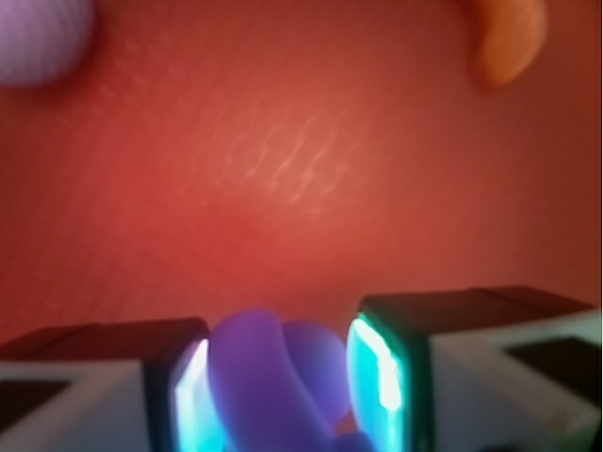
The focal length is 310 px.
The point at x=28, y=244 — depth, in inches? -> 4.0
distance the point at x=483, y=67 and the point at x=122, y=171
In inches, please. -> 5.3
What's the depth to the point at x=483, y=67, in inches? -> 4.2
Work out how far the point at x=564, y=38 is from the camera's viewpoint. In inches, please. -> 4.4
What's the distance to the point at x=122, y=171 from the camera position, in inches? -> 4.0
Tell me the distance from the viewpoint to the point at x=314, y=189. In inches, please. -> 4.3
